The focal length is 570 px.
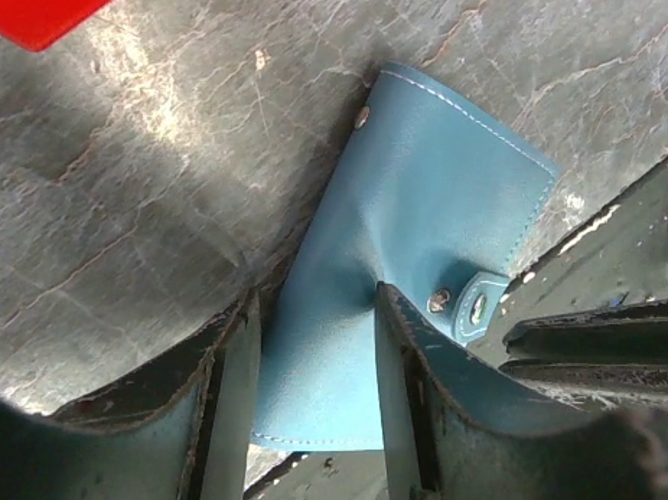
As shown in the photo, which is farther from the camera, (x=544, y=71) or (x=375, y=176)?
(x=544, y=71)

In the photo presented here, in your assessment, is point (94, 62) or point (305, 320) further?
point (305, 320)

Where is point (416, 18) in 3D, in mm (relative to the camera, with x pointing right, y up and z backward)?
(22, 61, -147)

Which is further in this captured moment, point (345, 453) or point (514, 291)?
point (514, 291)

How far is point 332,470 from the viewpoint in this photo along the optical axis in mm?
206

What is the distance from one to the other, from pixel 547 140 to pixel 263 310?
0.405 ft

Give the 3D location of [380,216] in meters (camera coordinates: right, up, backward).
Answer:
(0.012, 0.008, -0.143)

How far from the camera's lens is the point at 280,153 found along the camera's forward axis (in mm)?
139

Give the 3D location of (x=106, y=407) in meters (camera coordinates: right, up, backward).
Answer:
(-0.030, -0.020, -0.073)

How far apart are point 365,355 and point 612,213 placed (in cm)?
16.0

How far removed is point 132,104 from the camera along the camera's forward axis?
0.11 meters

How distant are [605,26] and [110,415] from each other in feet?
0.68

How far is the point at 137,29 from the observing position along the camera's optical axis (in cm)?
10.8

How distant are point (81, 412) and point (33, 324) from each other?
57 mm

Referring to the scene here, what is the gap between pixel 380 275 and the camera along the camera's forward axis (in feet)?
0.49

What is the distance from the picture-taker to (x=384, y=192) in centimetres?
14.0

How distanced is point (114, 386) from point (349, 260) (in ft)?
0.24

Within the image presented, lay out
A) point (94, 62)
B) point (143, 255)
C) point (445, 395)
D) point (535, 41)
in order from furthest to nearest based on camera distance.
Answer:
1. point (535, 41)
2. point (143, 255)
3. point (94, 62)
4. point (445, 395)

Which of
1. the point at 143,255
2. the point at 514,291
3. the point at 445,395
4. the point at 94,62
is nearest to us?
the point at 445,395

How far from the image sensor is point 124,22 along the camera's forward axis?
10.6 centimetres

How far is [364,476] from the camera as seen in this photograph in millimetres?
220

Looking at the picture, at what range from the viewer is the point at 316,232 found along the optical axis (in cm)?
14.6
